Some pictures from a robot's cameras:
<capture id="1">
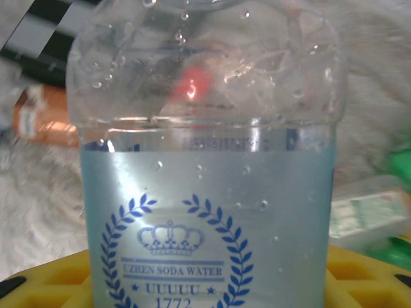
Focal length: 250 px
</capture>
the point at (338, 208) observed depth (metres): 0.230
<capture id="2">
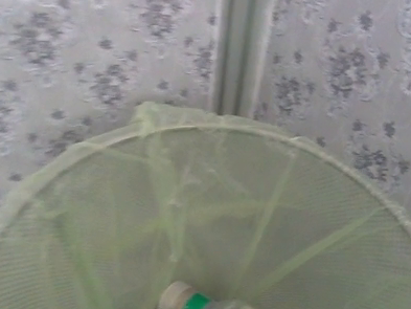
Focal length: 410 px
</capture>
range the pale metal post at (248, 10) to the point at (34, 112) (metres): 0.231
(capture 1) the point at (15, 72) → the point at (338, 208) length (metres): 0.400
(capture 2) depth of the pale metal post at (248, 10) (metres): 0.406
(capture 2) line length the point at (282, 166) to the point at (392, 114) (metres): 0.100
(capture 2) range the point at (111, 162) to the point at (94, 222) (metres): 0.052
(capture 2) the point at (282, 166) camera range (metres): 0.305
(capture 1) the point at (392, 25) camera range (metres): 0.356
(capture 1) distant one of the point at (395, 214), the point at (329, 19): point at (329, 19)
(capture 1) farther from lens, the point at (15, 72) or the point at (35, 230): point at (15, 72)
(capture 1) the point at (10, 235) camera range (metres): 0.267
